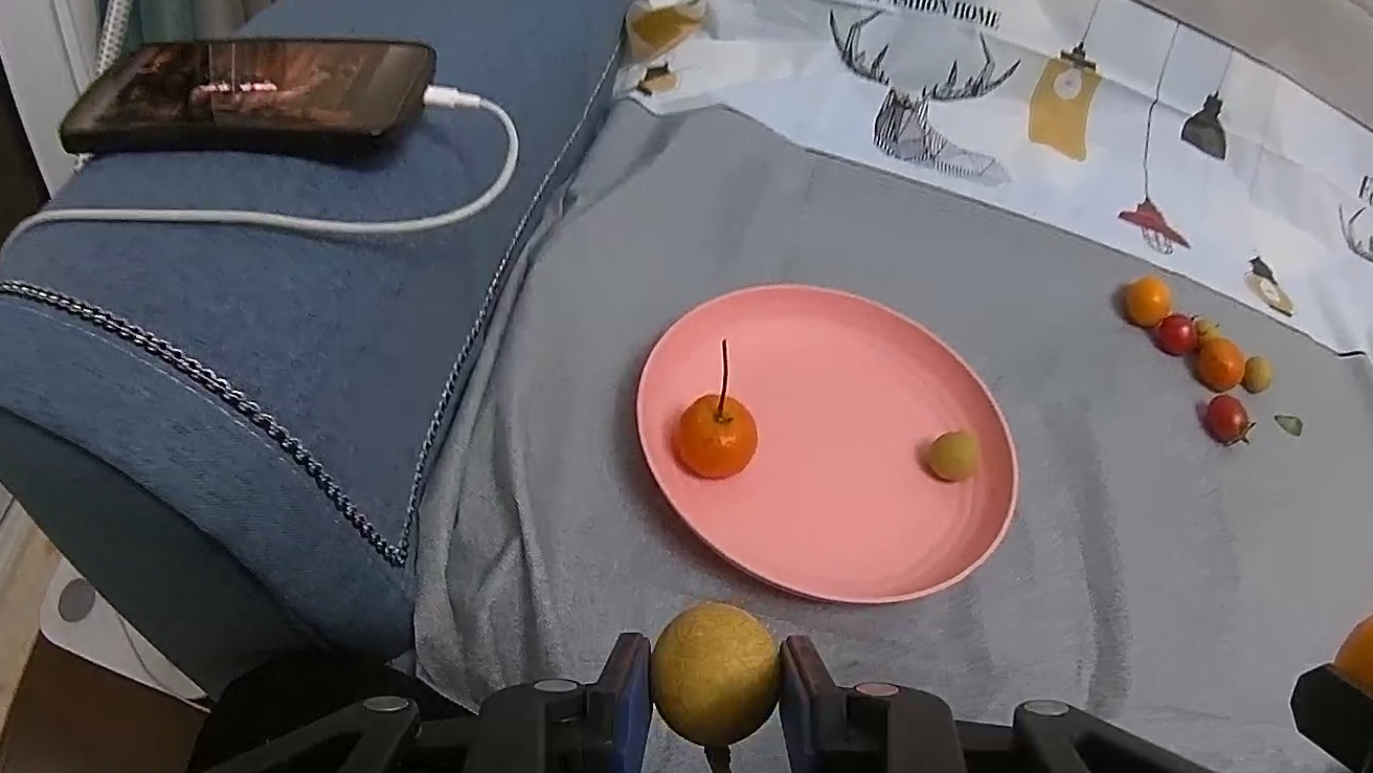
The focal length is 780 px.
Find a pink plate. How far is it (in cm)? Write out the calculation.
Location: (835, 513)
Edge pixels: (653, 350), (1000, 539)
Size in the image = √((1000 − 653)² + (539 − 350)²) = 395 px
True size ≈ 20.0 cm
Distance from the camera = focal length × true size ÷ size in the image = 780 × 20.0 ÷ 395 = 39.5 cm
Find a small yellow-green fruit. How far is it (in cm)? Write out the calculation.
Location: (714, 655)
Edge pixels: (681, 736), (748, 614)
Size in the image = √((748 − 681)² + (736 − 614)²) = 139 px
True size ≈ 2.5 cm
Distance from the camera = focal length × true size ÷ size in the image = 780 × 2.5 ÷ 139 = 14.0 cm
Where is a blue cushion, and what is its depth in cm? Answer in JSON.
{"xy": [271, 385], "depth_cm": 21.6}
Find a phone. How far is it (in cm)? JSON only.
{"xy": [318, 97], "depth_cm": 25.1}
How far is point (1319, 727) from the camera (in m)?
0.14
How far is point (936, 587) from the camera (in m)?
0.35
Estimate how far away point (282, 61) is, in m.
0.26
